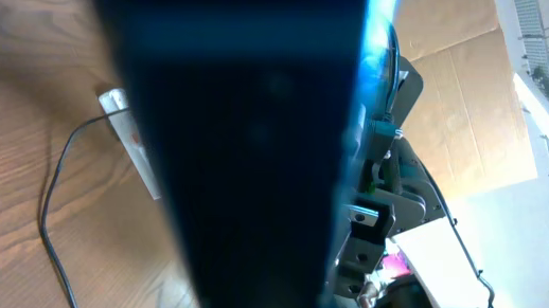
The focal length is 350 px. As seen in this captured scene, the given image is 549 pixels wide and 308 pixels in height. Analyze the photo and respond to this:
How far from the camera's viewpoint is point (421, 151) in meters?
0.922

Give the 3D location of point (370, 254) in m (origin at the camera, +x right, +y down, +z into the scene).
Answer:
(0.060, 0.063, 0.215)

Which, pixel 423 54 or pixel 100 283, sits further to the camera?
pixel 423 54

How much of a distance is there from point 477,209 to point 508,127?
3.162 meters

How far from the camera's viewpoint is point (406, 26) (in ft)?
2.722

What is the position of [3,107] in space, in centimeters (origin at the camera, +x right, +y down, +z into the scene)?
(-32.3, -5.6, 40.7)

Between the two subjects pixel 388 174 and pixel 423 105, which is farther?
pixel 423 105

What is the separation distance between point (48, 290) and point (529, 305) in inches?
188.59

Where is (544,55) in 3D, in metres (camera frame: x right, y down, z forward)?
(2.341, -0.855, 2.921)

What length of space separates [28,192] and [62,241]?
2.84 inches

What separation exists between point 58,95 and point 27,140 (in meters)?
0.097

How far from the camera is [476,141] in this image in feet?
2.910

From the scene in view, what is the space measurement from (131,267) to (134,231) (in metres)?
0.056

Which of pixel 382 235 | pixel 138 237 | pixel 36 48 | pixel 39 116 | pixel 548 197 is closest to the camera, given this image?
pixel 382 235

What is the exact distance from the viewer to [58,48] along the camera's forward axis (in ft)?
1.713

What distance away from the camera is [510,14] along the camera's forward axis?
120.62 inches

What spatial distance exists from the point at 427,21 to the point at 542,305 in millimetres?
4357

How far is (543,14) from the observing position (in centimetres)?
273.9

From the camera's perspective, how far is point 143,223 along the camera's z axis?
1.891ft

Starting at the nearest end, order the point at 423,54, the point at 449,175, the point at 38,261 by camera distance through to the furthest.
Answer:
the point at 38,261, the point at 423,54, the point at 449,175

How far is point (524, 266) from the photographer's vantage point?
3648 mm

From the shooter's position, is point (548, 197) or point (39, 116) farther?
point (548, 197)

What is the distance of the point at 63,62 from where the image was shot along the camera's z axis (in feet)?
1.702
